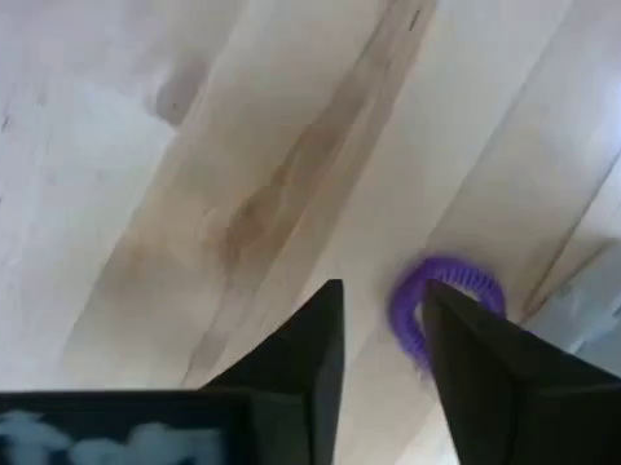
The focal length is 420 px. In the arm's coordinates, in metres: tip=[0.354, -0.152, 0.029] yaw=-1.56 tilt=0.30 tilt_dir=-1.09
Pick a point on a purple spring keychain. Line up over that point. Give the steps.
Purple spring keychain: pixel (406, 306)
Spot straight below the gripper: (352, 263)
Offset right in the image: about 0.020 m
Offset up in the image: about -0.017 m
Image right, in the arm's axes = (cos(yaw), sin(yaw)) = (cos(-1.56), sin(-1.56)) = (0.011, -1.000)
Image up, in the arm's axes = (-sin(yaw), cos(yaw)) = (1.000, 0.011)
Move = offset right * image right + offset up * image up = 0.020 * (0.011, -1.000) + (-0.017) * (1.000, 0.011) = (-0.017, -0.020) m
Target = tip + move = (0.354, -0.152) + (-0.017, -0.020) = (0.337, -0.172) m
Length of the move = sqrt((-0.017)^2 + (-0.020)^2) = 0.026 m
Already lined up (within 0.02 m)? 0.026 >= 0.02, so no
